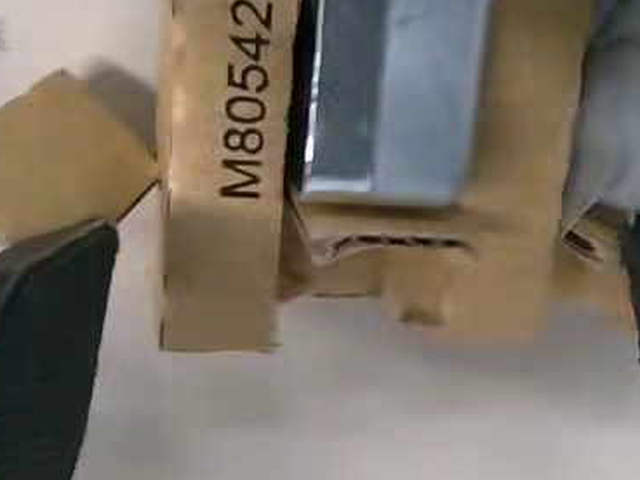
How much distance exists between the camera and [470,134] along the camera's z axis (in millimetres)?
95

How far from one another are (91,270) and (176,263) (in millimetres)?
19

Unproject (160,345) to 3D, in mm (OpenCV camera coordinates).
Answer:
(-25, 16, 109)

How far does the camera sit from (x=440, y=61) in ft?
0.297

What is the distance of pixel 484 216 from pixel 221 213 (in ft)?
0.131

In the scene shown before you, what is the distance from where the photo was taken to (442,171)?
0.096 meters

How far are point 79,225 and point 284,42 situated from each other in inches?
1.50

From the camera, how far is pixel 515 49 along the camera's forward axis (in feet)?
0.321

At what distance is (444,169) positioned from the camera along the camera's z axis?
9.6 centimetres

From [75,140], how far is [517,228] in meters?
0.068

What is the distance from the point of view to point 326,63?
0.292 feet

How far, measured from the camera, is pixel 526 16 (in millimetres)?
97

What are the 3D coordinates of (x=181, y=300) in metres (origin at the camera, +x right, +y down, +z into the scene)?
(-0.021, 0.009, 0.106)

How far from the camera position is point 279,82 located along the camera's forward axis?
0.096 meters

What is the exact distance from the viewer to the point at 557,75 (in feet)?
0.331

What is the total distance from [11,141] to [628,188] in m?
0.089

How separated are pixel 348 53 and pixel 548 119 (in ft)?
0.112

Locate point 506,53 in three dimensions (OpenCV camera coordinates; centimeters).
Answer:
(2.7, -2.7, 9.8)
